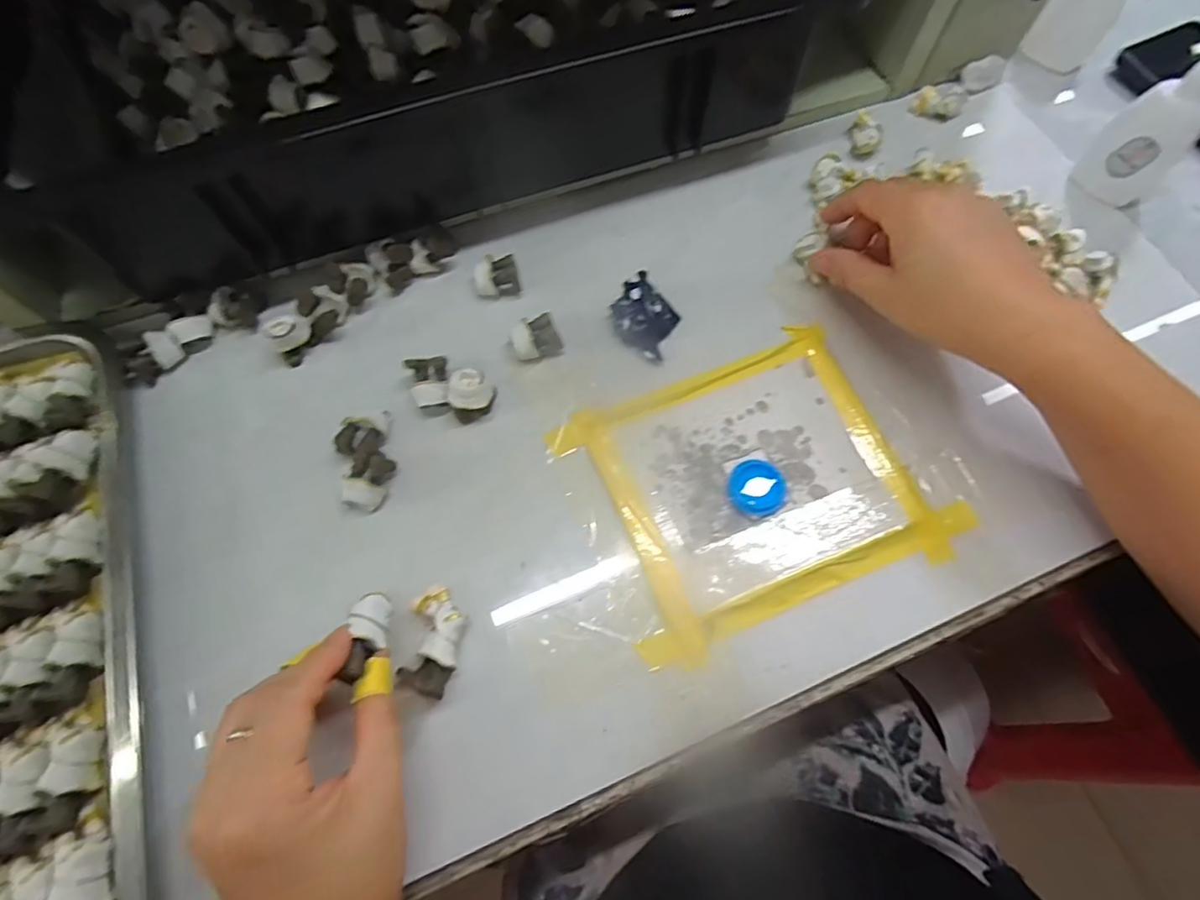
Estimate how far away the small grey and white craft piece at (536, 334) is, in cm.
34.3
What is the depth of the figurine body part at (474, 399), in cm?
32.8
